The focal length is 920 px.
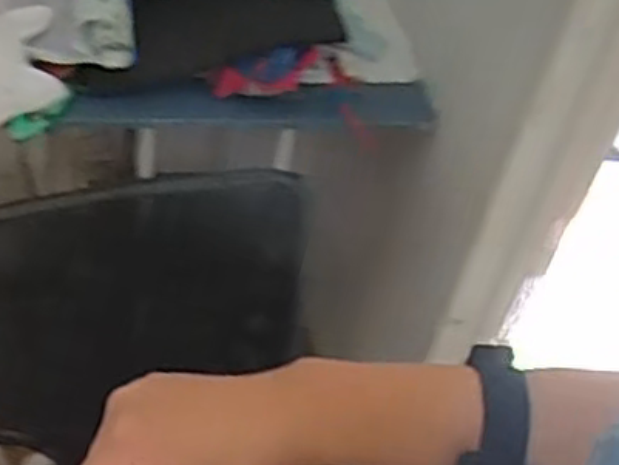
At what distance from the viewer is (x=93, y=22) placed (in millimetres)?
1152

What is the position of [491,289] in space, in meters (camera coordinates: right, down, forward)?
(0.228, 0.078, 1.270)

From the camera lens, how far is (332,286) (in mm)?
1259

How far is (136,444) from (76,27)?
2.810ft

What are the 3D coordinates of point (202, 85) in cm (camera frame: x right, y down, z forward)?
(-14.1, -18.8, 120.5)

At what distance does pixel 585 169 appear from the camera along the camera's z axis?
3.749 ft

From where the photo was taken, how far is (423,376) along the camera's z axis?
458 mm

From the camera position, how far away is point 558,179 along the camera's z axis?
3.782 feet

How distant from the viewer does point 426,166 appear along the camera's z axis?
121.0 centimetres

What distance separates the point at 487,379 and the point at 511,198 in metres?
0.727

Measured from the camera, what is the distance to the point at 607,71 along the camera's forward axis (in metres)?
1.045

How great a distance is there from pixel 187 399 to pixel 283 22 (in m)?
0.962

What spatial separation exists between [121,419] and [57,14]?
2.946 feet

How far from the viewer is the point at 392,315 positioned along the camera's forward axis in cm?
130.1

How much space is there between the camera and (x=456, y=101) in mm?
1301

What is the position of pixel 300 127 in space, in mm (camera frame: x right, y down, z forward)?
(-17, -132, 1208)

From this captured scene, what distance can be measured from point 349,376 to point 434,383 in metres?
0.040
